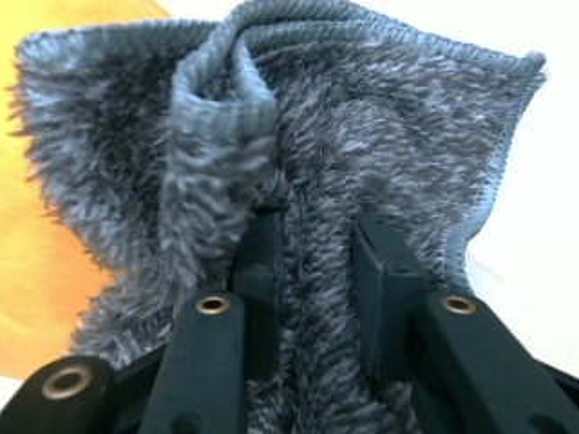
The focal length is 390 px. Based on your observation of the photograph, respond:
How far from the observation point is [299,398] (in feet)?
0.286

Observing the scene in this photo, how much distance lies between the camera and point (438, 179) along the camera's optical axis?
0.131 metres

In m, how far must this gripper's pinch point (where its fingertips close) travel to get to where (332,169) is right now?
0.023

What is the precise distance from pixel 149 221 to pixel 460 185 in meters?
0.100

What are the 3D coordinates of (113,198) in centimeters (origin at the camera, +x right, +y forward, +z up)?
(-4.0, 8.8, 0.4)

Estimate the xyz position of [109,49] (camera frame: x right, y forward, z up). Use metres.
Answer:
(-0.038, 0.082, 0.036)

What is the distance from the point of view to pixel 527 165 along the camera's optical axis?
0.182 metres

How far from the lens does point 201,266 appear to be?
3.32 inches

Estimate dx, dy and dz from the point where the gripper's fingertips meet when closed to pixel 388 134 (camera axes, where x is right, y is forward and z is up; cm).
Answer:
(2.5, 1.3, 3.3)

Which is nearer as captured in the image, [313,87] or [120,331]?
[120,331]

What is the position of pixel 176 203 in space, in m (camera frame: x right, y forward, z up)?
(-0.024, 0.082, 0.003)

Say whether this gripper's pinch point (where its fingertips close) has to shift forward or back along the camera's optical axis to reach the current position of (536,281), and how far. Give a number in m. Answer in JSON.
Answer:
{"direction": "forward", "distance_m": 0.047}

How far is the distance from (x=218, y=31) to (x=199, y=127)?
0.033 meters

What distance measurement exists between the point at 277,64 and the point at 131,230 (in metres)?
0.058

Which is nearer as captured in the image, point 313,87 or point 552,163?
point 313,87

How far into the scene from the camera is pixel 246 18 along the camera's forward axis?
0.099 metres

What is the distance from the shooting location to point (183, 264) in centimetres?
8.5

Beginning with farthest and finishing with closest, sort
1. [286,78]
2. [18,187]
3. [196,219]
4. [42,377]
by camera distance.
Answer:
[18,187] → [286,78] → [196,219] → [42,377]

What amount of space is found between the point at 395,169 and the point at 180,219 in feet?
0.239

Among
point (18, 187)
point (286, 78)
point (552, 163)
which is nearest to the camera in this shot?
point (286, 78)

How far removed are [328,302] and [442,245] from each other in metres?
0.045

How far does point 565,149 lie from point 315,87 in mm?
138

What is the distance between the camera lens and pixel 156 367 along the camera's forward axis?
2.68 inches

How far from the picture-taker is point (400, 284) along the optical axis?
0.076m

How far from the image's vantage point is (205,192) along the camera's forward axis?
0.080m

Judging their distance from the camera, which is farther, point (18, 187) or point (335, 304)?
point (18, 187)

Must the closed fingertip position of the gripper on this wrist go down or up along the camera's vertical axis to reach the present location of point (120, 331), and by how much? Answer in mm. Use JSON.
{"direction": "down", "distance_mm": 20}
